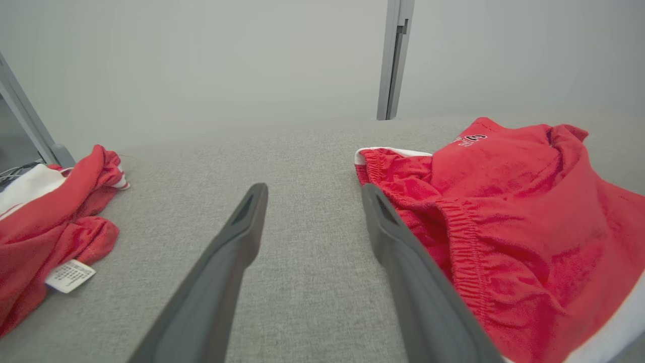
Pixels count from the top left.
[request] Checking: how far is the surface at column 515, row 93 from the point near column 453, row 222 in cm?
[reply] 81.8 cm
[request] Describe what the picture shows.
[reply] A gripper with two dark fingers is open above a grey surface, with a crumpled red and white garment on each side and a pale wall behind.
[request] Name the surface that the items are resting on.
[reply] A grey, fabric-like surface
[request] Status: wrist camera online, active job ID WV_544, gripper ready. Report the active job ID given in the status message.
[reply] WV_544
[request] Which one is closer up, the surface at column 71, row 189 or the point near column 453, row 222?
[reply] the point near column 453, row 222
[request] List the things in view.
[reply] Two red and white pieces of clothing, a pair of dark gripper fingers, and metal frame posts are in view.
